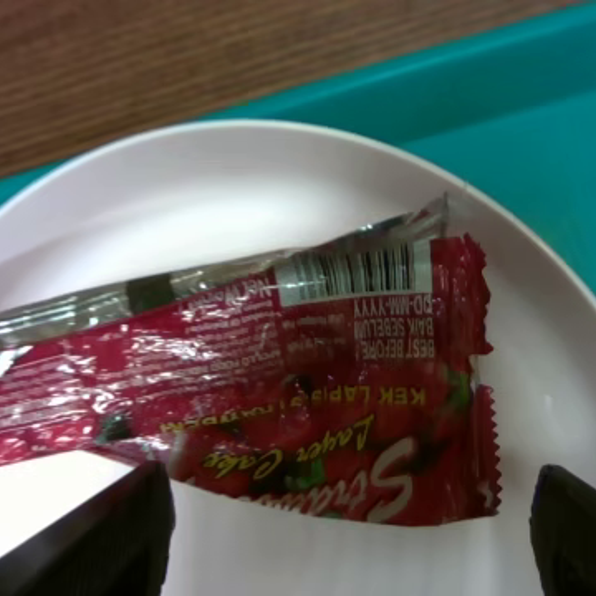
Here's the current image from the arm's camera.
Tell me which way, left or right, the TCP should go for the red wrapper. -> Left.
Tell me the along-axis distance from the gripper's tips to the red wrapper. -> 2.4 cm.
